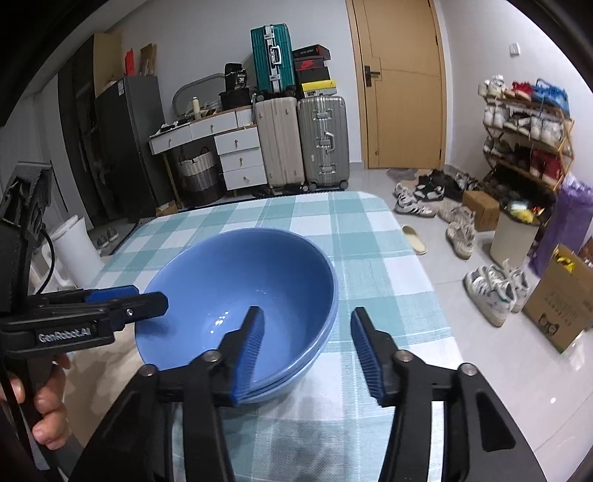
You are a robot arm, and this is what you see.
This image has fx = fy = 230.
Which lies at a shorter distance from the camera: the spot at pixel [246, 78] or the spot at pixel [152, 258]?
[A] the spot at pixel [246, 78] [B] the spot at pixel [152, 258]
B
Taking depth into account, what's the distance between the spot at pixel [467, 324] and the spot at pixel [152, 258]?
[A] 1093 millimeters [B] 633 millimeters
A
In terms of distance from the camera, does the spot at pixel [467, 324] exceed the spot at pixel [415, 141]?
[A] No [B] Yes
A
How far off is the spot at pixel [443, 257] from whoever took this picture?
[A] 1058 millimeters [B] 1504 millimeters
A
Less than 1000 millimeters between the lens and the spot at pixel [175, 198]?
[A] No [B] Yes
A
Looking at this photo, what's the depth of the spot at pixel [224, 268]?
[A] 115 millimeters [B] 238 millimeters
B
